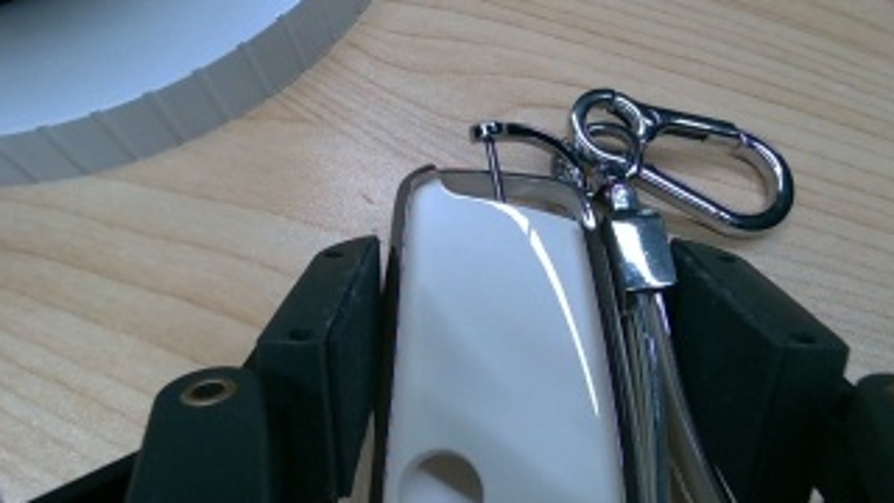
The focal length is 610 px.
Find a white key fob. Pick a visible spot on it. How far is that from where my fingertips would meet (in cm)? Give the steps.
Where the fingertips would meet: at (522, 300), depth ≈ 11.2 cm
White key fob: at (507, 496), depth ≈ 7.1 cm
Forward = object depth - fingertip depth = 7.1 - 11.2 = -4.1 cm
Right of the fingertips ≈ -0.5 cm
Down from the fingertips ≈ 2.1 cm
Total distance = √(forward² + right² + down²) = √((-4.1)² + (-0.5)² + 2.1²) = 4.6 cm
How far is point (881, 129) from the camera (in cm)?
12.8
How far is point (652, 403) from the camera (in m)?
0.079
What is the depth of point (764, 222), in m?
0.117
